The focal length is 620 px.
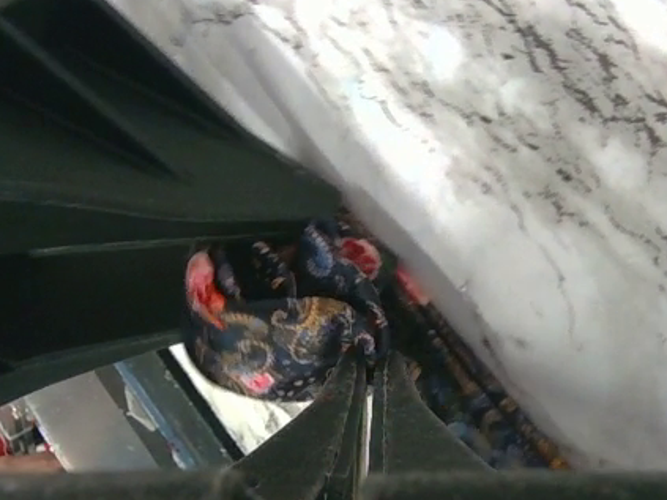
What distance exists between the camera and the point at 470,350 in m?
0.15

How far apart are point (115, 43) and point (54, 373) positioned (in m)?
0.08

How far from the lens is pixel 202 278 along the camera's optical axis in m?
0.14

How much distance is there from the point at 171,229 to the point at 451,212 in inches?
2.36

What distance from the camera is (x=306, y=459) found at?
0.08m

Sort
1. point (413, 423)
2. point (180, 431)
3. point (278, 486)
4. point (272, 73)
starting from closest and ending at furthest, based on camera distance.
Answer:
point (278, 486) < point (413, 423) < point (272, 73) < point (180, 431)

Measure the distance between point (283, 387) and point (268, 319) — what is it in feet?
0.06

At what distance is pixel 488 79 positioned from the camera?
117 mm

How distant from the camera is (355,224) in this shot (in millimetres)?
165

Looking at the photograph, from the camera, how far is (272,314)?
135 mm

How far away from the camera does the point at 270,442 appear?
91 millimetres

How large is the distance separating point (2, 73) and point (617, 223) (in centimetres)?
12.4

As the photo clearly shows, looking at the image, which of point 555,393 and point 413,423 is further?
point 555,393

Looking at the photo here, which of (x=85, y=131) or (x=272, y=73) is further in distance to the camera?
(x=272, y=73)

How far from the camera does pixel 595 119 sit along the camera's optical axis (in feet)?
0.34

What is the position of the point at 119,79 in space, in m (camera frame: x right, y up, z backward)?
(-0.049, 0.039, -0.151)

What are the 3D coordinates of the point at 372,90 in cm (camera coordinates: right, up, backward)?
(0.9, 3.6, -14.1)

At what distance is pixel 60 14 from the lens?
143mm

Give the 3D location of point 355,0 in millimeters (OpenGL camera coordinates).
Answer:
(5, 53, -135)

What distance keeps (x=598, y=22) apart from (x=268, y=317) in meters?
0.09

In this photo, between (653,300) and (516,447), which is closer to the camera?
(653,300)

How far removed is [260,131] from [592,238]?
0.10 metres

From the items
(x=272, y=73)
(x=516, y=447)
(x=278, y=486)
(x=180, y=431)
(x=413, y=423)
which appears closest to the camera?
(x=278, y=486)
